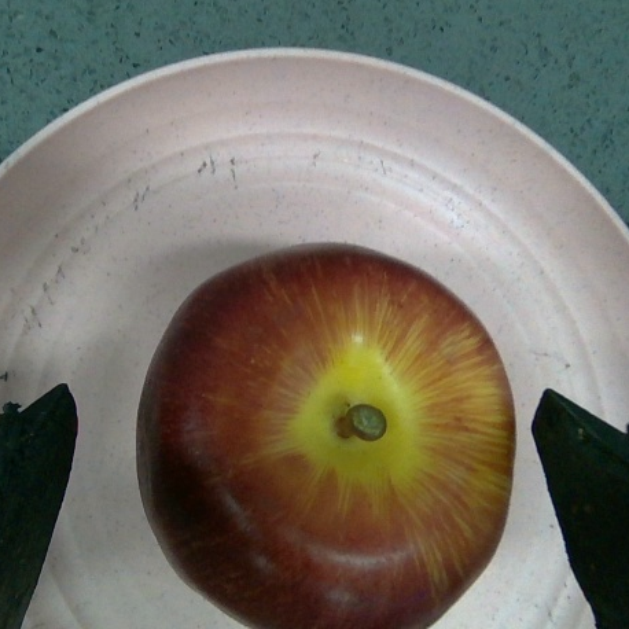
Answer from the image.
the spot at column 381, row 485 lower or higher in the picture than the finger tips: Lower.
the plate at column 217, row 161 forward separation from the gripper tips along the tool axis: 3.4 inches.
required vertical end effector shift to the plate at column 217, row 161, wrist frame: 0.9 inches up.
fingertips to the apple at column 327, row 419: 0.4 inches.
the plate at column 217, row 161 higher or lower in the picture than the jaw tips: Higher.
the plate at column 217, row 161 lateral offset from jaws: 0.8 inches to the left.
